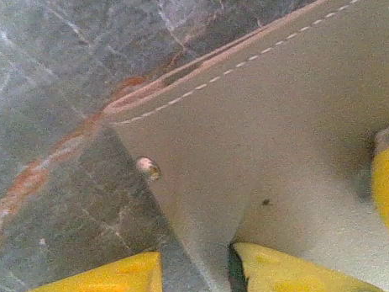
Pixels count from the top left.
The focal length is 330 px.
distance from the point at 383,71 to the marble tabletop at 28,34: 8.0 cm
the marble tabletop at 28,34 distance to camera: 6.9 cm
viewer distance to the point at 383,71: 7.7 cm
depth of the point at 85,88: 7.5 cm
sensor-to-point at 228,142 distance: 7.7 cm
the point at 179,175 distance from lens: 7.8 cm
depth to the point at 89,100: 7.7 cm
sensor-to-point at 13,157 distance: 7.7 cm
